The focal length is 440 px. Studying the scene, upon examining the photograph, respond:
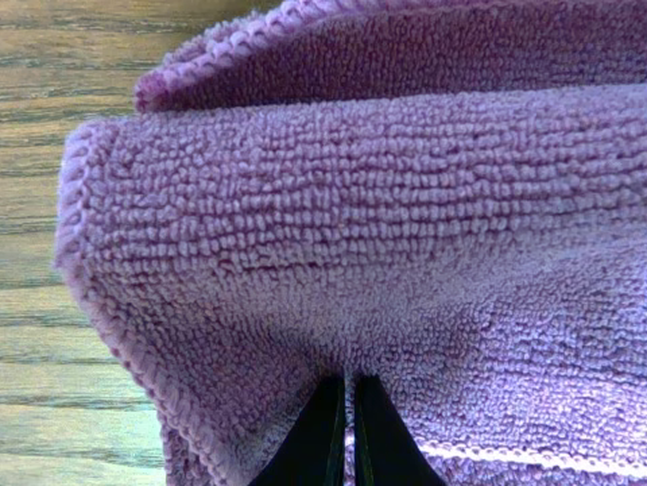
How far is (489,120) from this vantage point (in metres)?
0.059

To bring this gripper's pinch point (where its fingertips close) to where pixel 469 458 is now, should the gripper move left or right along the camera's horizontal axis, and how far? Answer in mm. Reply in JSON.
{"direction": "right", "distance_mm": 27}

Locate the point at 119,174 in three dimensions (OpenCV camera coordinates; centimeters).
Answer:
(-2.8, -0.9, 6.2)

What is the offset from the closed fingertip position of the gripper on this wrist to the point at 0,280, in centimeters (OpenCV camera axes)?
(-7.3, -2.6, 0.1)

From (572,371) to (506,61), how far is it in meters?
0.060

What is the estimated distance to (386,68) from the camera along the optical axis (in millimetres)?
75

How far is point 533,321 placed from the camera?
0.082 m

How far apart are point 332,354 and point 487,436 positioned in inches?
1.48

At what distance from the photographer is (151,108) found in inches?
3.06

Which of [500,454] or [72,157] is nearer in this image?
[72,157]

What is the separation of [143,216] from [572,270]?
0.071 m

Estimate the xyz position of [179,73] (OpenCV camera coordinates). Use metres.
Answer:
(-0.024, -0.029, 0.075)

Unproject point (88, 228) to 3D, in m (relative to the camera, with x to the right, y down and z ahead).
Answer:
(-0.032, -0.002, 0.061)

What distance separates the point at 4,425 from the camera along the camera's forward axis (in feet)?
0.353

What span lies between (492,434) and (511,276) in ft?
0.126

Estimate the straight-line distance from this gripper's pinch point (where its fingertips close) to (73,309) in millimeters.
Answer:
61

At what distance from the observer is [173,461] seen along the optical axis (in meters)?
0.091

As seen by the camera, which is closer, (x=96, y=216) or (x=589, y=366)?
(x=96, y=216)

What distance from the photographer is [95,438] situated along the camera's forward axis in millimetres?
106

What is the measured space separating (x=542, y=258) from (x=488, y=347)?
0.025 meters

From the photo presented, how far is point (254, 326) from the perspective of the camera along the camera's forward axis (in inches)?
2.93

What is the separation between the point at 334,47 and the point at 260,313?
0.047 metres

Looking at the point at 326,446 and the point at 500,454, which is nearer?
the point at 326,446

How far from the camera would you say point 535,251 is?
0.063 m
